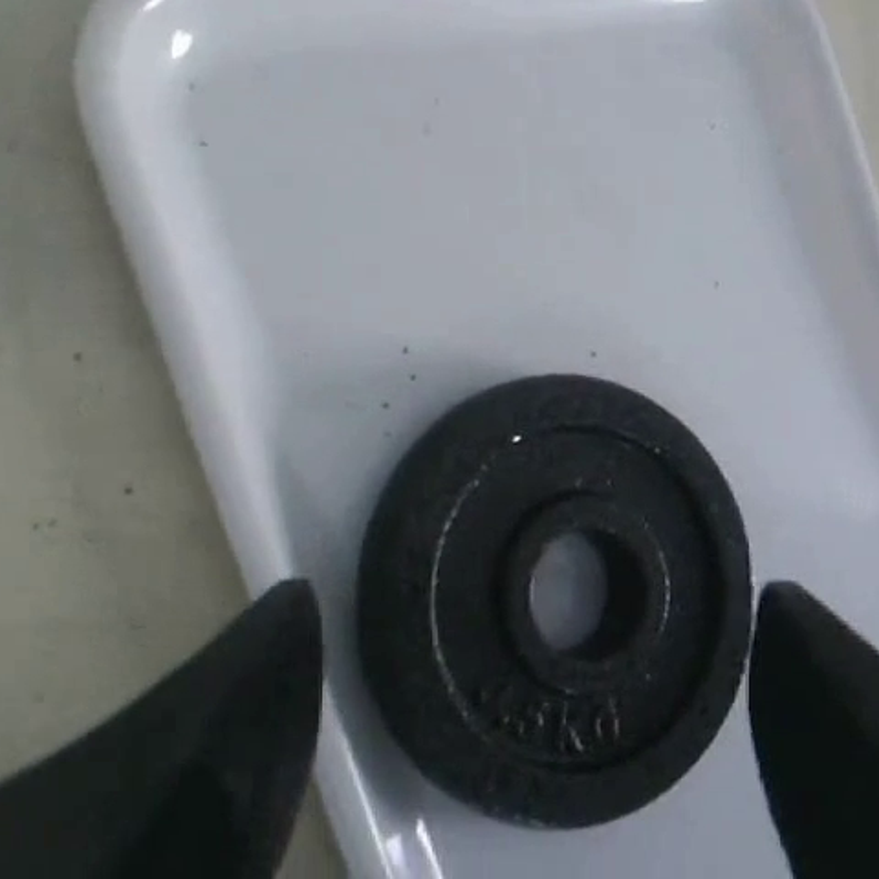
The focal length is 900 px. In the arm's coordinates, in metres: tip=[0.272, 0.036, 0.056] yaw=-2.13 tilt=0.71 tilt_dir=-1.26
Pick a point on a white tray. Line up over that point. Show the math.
White tray: at (392, 209)
Where the gripper would land: (389, 610)
Gap right in the picture ≈ 0.000 m
Gap up in the picture ≈ 0.084 m
Picture right, in the arm's axes = (cos(yaw), sin(yaw)) = (cos(-2.13), sin(-2.13)) = (-0.531, -0.848)
Picture up, in the arm's axes = (-sin(yaw), cos(yaw)) = (0.848, -0.531)
Move = gap right × picture right + gap up × picture up = 0.000 × (-0.531, -0.848) + 0.084 × (0.848, -0.531) = (0.071, -0.045) m
Goal = tip + move = (0.272, 0.036) + (0.071, -0.045) = (0.343, -0.009) m
Distance to move = √(0.071² + (-0.045)²) = 0.084 m
Lined up before the move (within 0.02 m)? 0.084 ≥ 0.02, so no
